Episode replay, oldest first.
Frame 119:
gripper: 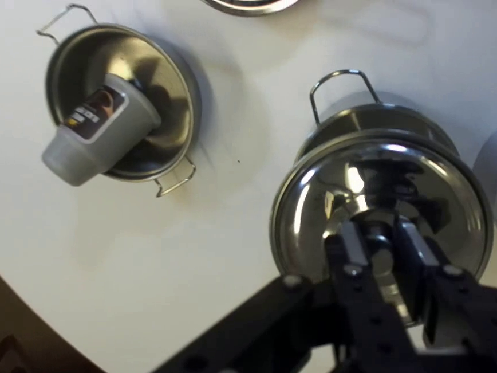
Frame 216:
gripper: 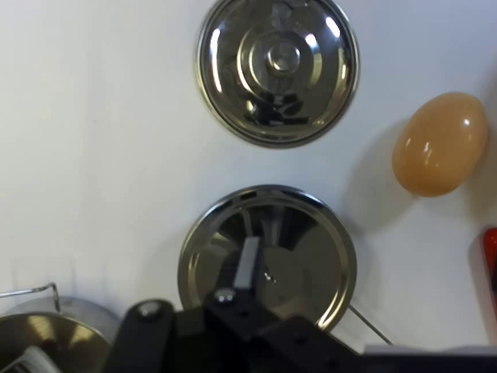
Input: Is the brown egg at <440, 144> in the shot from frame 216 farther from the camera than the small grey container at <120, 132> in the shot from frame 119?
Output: Nope.
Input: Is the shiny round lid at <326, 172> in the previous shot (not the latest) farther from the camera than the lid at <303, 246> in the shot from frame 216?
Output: Nope.
